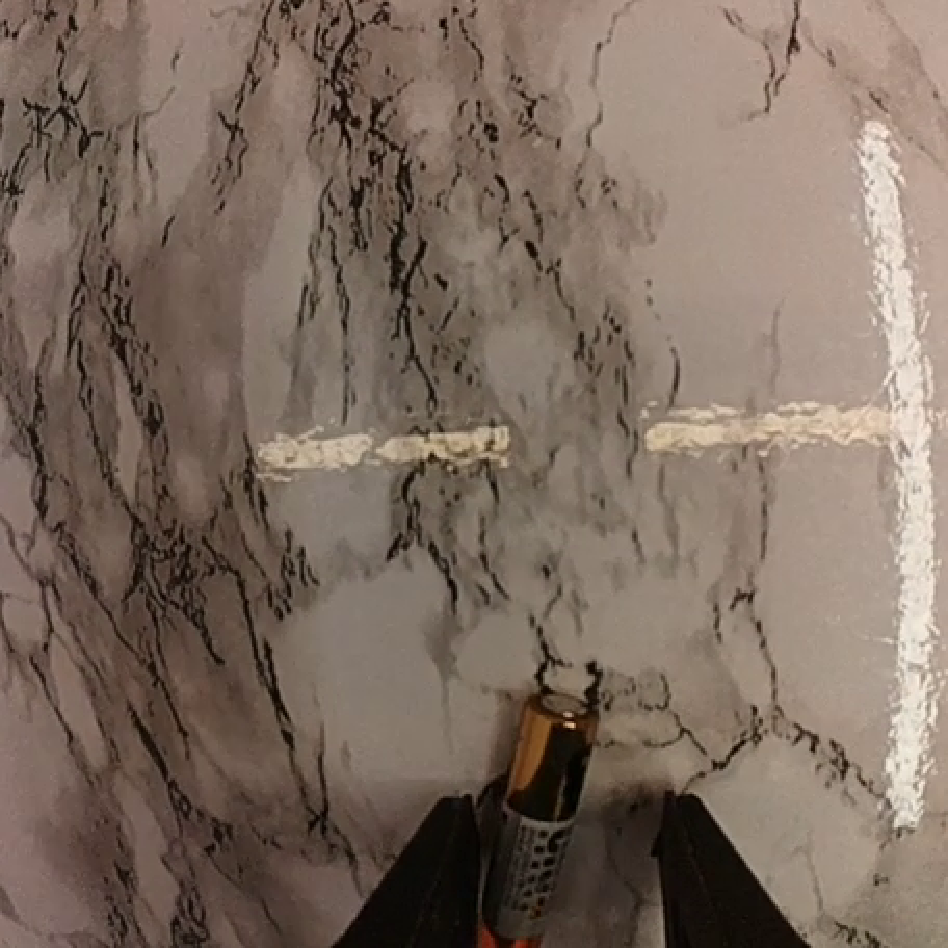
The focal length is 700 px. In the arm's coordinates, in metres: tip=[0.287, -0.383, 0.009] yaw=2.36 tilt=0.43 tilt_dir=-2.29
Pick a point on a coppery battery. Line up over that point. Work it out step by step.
Coppery battery: pixel (556, 741)
Where the gripper would land: (569, 828)
Offset right in the image: about -0.001 m
Offset up in the image: about 0.016 m
Image right, in the arm's axes = (cos(yaw), sin(yaw)) = (cos(2.36), sin(2.36)) = (-0.710, 0.704)
Image up, in the arm's axes = (-sin(yaw), cos(yaw)) = (-0.704, -0.710)
Move = offset right * image right + offset up * image up = -0.001 * (-0.710, 0.704) + 0.016 * (-0.704, -0.710) = (-0.011, -0.012) m
Goal = tip + move = (0.287, -0.383) + (-0.011, -0.012) = (0.276, -0.395) m
Length of the move = sqrt((-0.011)^2 + (-0.012)^2) = 0.016 m
Lined up to begin with (within 0.02 m)? 0.016 < 0.02, so yes
